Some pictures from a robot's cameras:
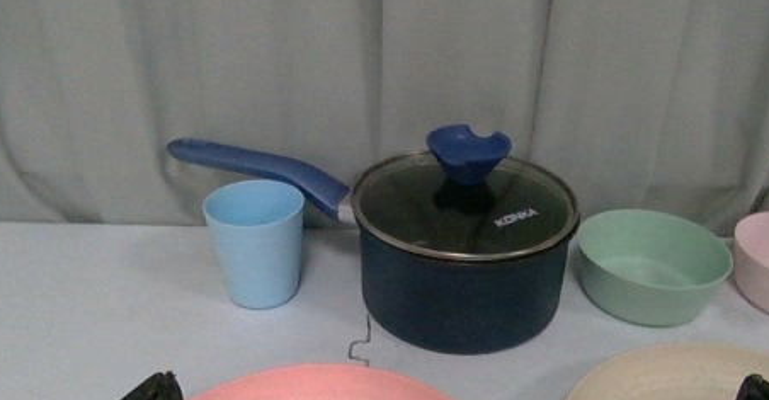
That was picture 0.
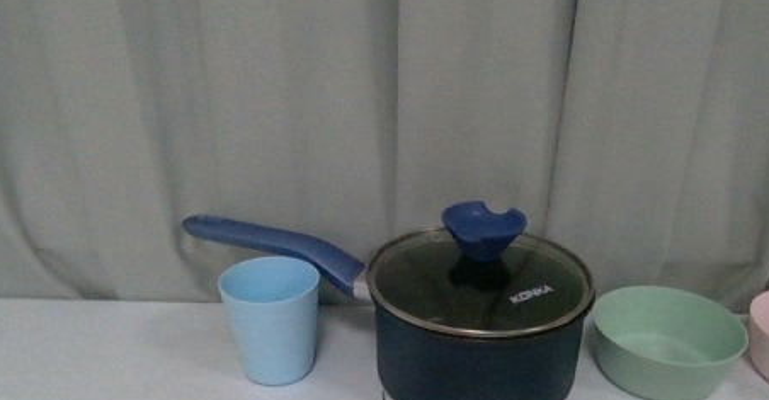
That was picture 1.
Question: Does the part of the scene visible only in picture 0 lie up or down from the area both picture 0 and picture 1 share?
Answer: down

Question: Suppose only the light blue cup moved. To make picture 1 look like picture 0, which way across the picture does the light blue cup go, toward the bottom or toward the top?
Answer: toward the top

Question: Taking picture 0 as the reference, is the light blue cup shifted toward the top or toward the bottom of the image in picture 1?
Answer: toward the bottom

